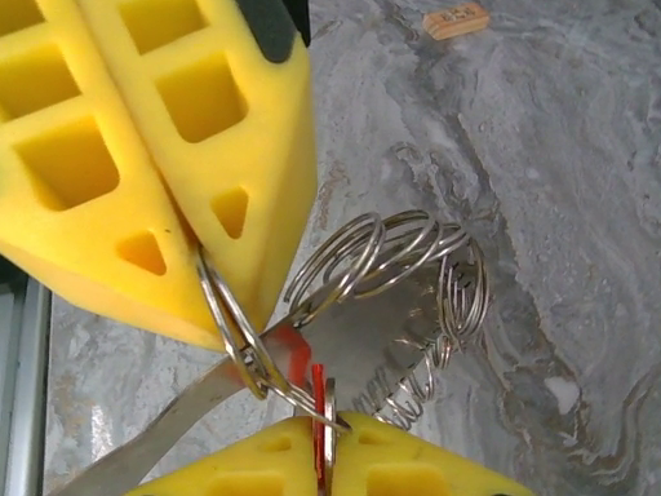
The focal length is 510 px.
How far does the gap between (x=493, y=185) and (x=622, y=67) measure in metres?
0.219

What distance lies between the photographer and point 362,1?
0.557 meters

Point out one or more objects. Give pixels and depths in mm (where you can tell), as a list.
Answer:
- red key (319, 406)
- flat silvery strip (163, 444)
- tan chip (453, 21): 507 mm
- keyring (395, 257)

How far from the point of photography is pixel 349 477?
0.069 m

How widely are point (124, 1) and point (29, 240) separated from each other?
33mm

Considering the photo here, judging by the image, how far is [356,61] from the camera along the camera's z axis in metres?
0.490

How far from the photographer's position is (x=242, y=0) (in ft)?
0.226

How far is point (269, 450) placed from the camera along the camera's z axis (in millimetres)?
78

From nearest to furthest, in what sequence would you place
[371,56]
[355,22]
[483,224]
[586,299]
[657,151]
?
[586,299]
[483,224]
[657,151]
[371,56]
[355,22]

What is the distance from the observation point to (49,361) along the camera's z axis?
0.993 ft

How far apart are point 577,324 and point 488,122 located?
0.645ft

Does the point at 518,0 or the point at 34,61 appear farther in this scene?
the point at 518,0

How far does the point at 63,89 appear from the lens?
0.067 metres

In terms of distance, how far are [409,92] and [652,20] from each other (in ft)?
0.981

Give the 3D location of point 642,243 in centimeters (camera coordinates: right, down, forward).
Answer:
(22.2, -0.3, 36.1)

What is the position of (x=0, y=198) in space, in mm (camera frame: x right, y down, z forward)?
(-40, -6, 60)

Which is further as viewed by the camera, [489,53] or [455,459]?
[489,53]

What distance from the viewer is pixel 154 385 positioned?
0.963 ft
